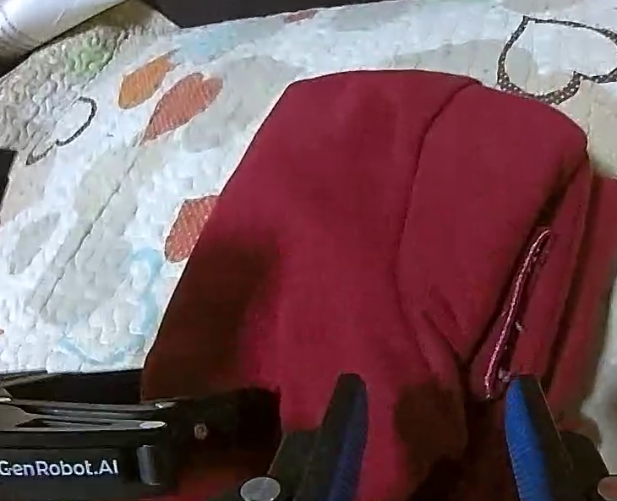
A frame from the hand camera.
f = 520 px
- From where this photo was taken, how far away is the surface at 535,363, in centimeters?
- approx. 16.4 centimeters
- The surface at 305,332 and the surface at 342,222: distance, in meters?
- approx. 0.049 meters
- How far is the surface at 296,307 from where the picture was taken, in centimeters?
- approx. 20.2 centimeters
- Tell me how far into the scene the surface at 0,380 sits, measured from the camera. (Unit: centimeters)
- approx. 18.9 centimeters
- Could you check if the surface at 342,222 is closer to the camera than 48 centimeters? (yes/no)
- yes
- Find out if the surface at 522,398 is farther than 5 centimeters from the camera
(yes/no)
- yes
